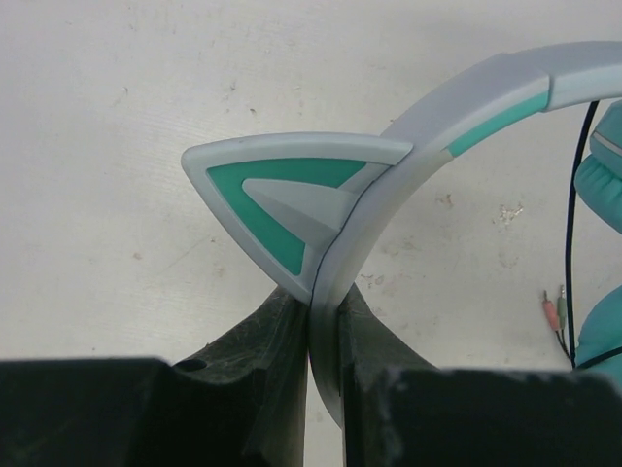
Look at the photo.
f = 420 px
<question>Give an estimate of the distance between the surface at (203, 215) and the pale headband near (471, 108). Answer in mm. Format: JSON</question>
<answer>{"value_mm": 349}</answer>
<question>Could you tell me how far apart the surface at (371, 293) and the surface at (166, 328) really are (mm)? Format: JSON</question>
<answer>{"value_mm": 204}</answer>
<question>Is the pale headband near (471, 108) less than 50 mm away from where the picture was taken? Format: JSON</question>
<answer>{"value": false}</answer>
